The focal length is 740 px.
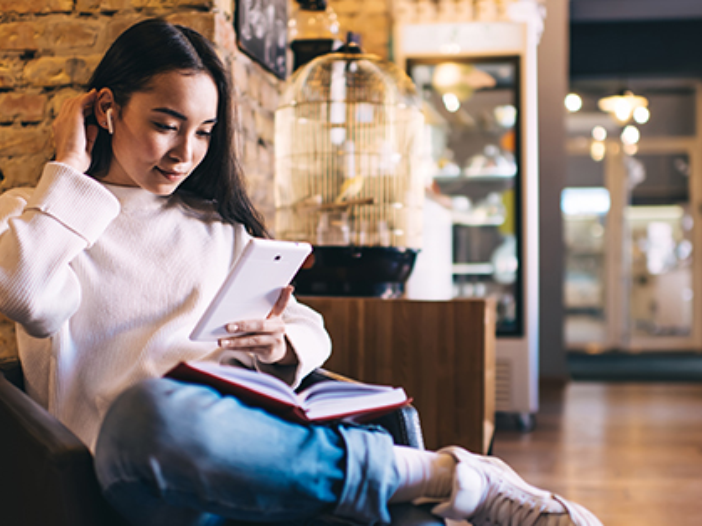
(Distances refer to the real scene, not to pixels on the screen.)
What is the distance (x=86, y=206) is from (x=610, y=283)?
769 cm

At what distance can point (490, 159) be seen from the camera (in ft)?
13.9

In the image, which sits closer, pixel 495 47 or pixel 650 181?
pixel 495 47

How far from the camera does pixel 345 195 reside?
91.6 inches

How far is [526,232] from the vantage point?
3842 millimetres

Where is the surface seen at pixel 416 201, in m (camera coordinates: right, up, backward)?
(0.22, 0.21, -2.52)

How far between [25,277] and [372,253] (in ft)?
3.47

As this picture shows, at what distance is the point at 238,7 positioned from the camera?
6.73 feet

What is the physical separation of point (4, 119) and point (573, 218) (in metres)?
7.38

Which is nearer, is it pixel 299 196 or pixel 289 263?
pixel 289 263

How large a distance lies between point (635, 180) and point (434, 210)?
20.4ft

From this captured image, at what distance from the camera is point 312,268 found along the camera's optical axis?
213cm

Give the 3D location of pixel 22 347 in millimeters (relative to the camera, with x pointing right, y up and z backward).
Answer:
(-591, -152, -1357)

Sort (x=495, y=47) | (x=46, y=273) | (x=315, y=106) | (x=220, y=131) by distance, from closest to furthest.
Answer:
(x=46, y=273) < (x=220, y=131) < (x=315, y=106) < (x=495, y=47)

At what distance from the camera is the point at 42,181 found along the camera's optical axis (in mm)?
1232

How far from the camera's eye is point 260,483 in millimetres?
1021

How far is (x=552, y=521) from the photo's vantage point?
1148 millimetres

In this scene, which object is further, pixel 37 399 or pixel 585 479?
pixel 585 479

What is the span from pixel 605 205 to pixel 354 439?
7755 mm

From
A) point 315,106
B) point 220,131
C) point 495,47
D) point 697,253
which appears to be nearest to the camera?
point 220,131

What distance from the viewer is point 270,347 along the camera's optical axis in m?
1.30

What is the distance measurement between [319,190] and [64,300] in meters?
1.33

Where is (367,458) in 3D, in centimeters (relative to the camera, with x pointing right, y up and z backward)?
(2, -29, -108)
